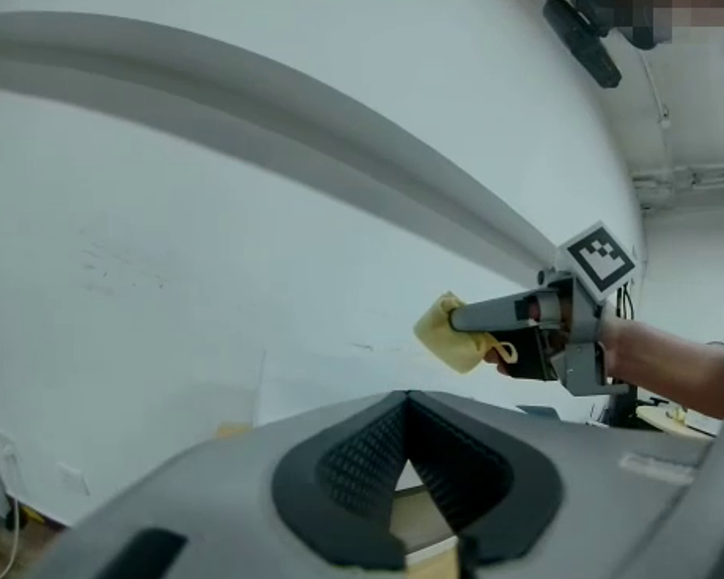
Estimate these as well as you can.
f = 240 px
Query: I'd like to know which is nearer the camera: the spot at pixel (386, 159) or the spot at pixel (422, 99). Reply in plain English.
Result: The spot at pixel (422, 99) is the nearer one.
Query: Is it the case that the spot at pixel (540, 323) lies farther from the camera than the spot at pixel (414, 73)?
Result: No
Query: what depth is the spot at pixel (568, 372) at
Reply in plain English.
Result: Estimated at 156 millimetres.
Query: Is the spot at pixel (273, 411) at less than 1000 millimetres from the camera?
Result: Yes
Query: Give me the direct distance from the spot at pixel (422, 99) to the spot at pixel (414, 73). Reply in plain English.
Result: About 79 millimetres apart.
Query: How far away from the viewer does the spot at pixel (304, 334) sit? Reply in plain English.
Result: I'd estimate 584 millimetres.
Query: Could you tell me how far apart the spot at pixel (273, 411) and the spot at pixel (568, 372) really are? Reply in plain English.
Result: Somewhere around 620 millimetres.
